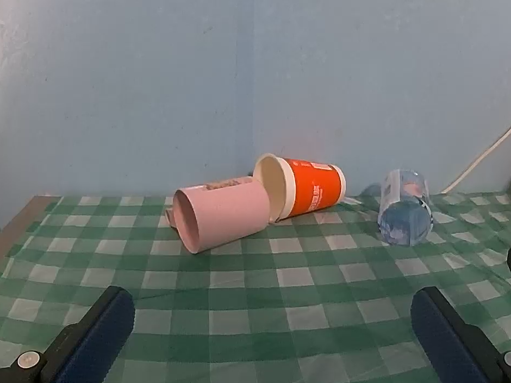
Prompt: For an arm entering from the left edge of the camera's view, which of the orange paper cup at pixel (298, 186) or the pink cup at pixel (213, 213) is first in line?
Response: The pink cup.

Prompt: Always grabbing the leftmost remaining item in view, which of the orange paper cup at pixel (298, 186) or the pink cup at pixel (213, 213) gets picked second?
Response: The orange paper cup.

